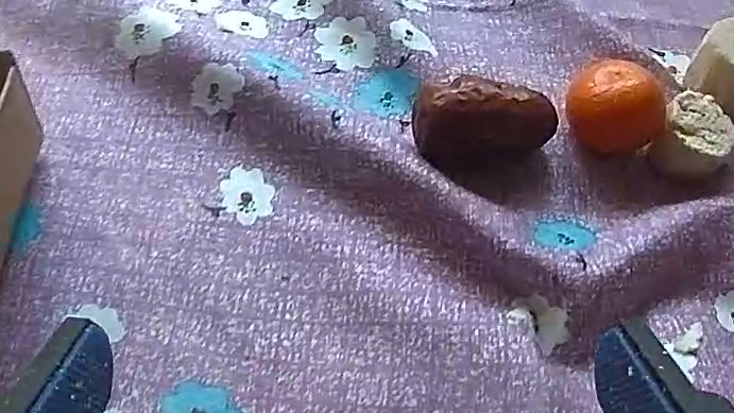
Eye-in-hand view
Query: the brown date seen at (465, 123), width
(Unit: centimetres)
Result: about 2.9 centimetres
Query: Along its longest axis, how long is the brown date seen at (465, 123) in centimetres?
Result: about 4.8 centimetres
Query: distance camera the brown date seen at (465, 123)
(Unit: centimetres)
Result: about 20.2 centimetres
